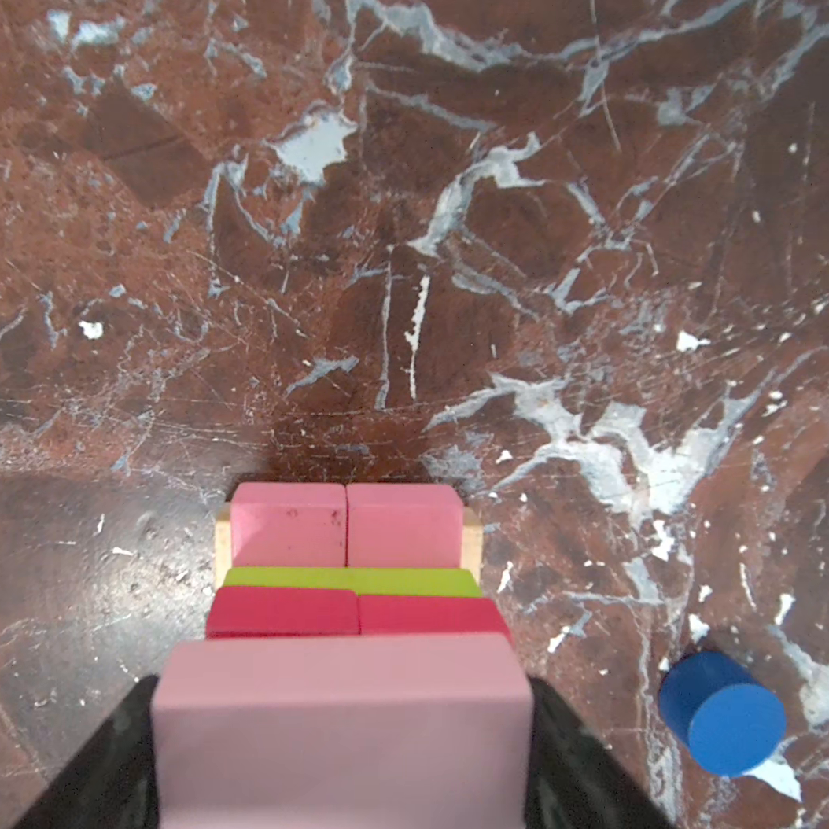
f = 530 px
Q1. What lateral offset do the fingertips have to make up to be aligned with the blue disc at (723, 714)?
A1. It comes to 11.9 centimetres right.

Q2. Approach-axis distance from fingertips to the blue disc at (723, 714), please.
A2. About 4.0 centimetres.

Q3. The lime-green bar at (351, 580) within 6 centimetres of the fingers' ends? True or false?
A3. true

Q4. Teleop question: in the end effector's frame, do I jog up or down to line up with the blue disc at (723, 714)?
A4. Go down.

